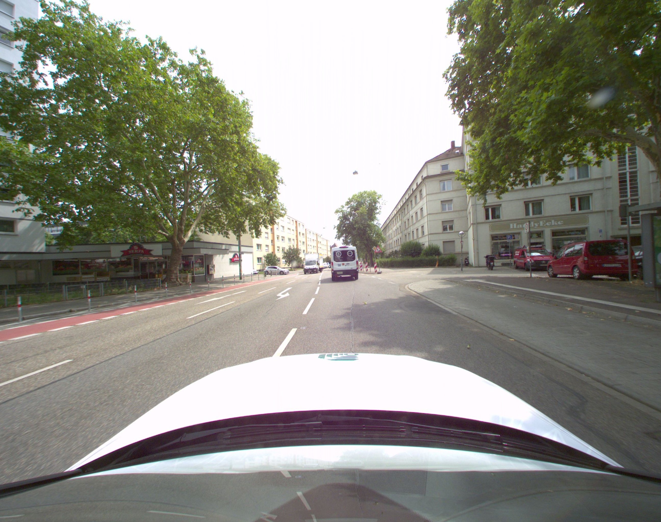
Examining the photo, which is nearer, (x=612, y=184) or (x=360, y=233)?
(x=612, y=184)

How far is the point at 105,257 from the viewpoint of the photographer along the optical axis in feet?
76.0

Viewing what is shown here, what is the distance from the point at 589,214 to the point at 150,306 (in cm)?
3462

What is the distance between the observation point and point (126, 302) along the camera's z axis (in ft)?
42.9

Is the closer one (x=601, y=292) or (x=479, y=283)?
(x=601, y=292)

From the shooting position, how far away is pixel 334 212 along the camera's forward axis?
54.0 metres

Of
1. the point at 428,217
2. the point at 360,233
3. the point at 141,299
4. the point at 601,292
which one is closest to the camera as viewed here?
the point at 601,292

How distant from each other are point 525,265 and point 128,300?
28794mm

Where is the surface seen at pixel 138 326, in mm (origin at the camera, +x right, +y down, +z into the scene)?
(-5248, 1767, 6608)

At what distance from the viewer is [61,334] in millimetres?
6096

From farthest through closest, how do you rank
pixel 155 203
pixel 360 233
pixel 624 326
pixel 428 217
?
pixel 360 233, pixel 428 217, pixel 155 203, pixel 624 326

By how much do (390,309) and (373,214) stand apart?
5086 cm

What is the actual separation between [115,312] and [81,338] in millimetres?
4766

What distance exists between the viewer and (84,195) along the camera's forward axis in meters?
15.7

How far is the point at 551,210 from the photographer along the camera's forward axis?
24.3 metres

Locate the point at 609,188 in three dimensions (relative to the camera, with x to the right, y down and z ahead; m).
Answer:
(24.92, -6.39, 22.46)

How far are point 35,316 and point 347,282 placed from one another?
563 inches

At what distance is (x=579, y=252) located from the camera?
1130cm

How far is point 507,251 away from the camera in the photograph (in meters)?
26.1

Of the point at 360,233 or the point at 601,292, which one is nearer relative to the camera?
the point at 601,292

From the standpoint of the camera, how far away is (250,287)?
56.7ft

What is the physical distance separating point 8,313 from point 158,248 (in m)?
13.3

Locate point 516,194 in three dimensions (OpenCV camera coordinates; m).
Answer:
(18.64, -6.66, 25.48)
